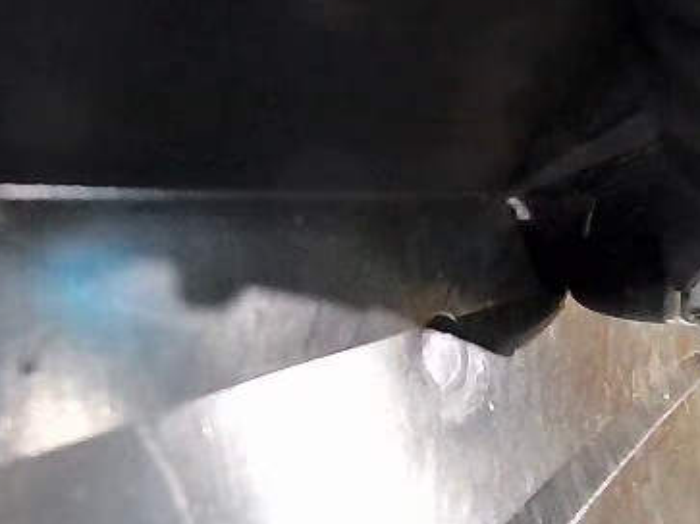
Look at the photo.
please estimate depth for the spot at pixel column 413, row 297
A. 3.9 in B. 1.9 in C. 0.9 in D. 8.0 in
A

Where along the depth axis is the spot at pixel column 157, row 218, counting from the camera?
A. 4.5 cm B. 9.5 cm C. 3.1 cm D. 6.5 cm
D

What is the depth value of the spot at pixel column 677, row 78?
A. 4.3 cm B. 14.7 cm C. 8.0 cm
A

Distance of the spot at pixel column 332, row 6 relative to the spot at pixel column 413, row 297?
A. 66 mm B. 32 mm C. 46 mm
C

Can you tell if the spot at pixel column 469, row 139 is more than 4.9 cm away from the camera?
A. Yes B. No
A

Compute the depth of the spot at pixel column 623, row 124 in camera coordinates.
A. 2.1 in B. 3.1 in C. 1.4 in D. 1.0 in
B

